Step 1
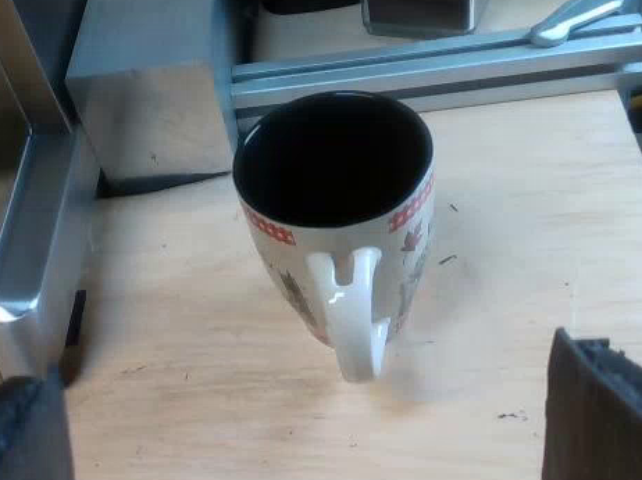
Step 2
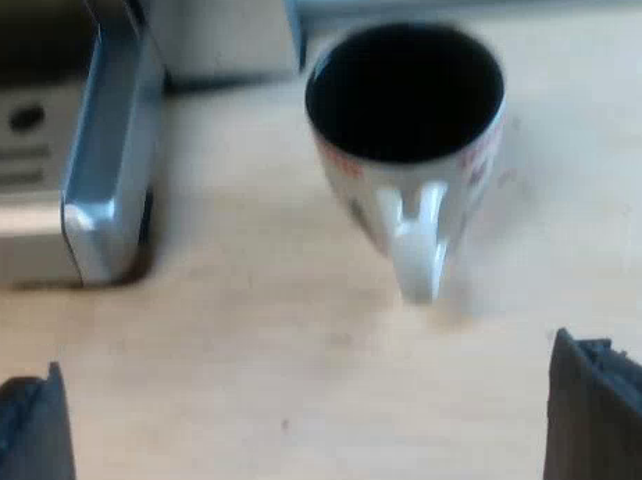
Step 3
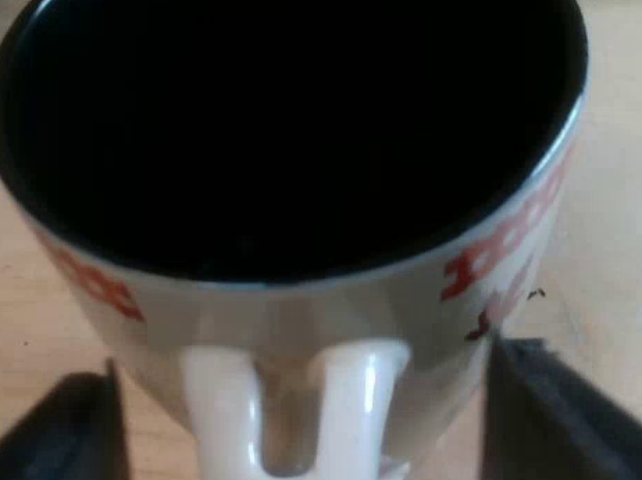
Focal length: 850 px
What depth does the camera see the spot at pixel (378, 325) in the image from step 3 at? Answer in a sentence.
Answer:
Looking through the camera, the spot at pixel (378, 325) in the image from step 3 is about 0.104m away.
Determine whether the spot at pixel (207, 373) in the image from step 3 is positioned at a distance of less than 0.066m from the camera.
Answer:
no
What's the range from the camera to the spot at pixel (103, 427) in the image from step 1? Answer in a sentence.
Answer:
The spot at pixel (103, 427) in the image from step 1 sits 0.393m from the camera.
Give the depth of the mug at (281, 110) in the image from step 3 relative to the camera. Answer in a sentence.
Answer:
The mug at (281, 110) in the image from step 3 lies at roughly 0.167m from the camera.
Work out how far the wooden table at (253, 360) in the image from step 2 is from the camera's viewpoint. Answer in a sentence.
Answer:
Seen from the camera, the wooden table at (253, 360) in the image from step 2 lies at a depth of 0.406m.
